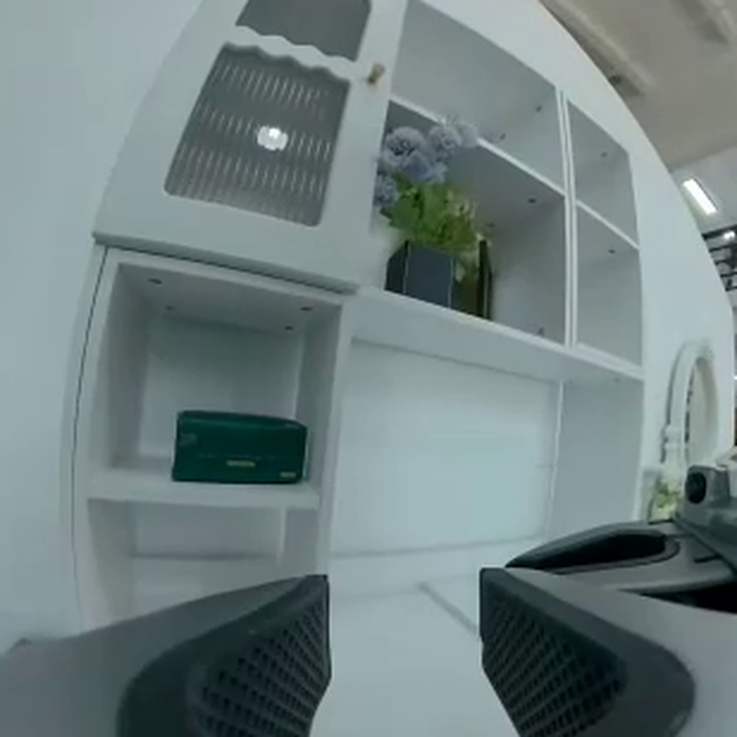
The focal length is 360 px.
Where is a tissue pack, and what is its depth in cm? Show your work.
Location: (242, 449)
Edges: (175, 446), (306, 450)
Size in the image = sqrt((306 - 175)^2 + (450 - 446)^2) = 131 px
Actual size: about 15.8 cm
Distance from the camera = focal length * actual size / size in the image = 360 * 15.8 / 131 = 43.4 cm
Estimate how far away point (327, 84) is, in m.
0.396
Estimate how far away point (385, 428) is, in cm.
72.6
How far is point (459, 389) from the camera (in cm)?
80.8
